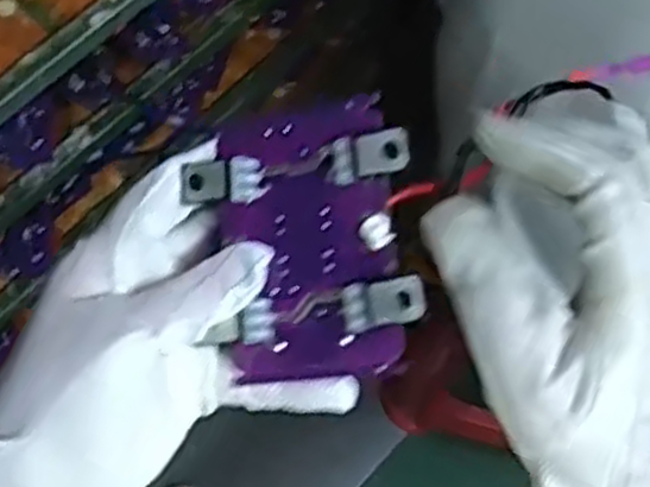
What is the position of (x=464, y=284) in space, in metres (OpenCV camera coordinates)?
(0.046, 0.013, 0.291)

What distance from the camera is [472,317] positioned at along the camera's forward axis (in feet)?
0.952

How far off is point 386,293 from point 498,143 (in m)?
0.063

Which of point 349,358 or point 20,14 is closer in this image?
point 349,358

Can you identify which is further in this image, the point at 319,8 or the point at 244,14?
the point at 319,8

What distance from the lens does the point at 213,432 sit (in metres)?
1.362

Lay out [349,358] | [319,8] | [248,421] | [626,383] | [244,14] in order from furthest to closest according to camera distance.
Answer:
[248,421] → [319,8] → [244,14] → [349,358] → [626,383]

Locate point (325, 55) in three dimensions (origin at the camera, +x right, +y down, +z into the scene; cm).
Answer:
(0.0, -24.9, 116.7)

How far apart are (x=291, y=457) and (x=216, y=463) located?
4.59 inches

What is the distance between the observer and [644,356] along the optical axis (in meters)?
0.281

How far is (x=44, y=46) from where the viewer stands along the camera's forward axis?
0.694 meters

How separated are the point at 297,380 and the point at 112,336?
70 millimetres

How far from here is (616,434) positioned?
28.2 cm

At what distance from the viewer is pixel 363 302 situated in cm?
30.3

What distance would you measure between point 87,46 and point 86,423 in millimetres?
493

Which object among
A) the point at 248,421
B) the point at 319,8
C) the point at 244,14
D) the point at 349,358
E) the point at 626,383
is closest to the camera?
the point at 626,383

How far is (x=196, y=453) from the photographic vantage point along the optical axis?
136.4 cm

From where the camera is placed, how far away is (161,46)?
2.687 feet

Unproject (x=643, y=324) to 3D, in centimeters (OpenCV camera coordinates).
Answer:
(10.0, 2.6, 27.9)

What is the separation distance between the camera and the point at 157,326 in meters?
0.293

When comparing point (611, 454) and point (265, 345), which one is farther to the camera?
point (265, 345)

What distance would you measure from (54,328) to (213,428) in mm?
1111

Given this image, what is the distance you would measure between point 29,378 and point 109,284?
0.043 m
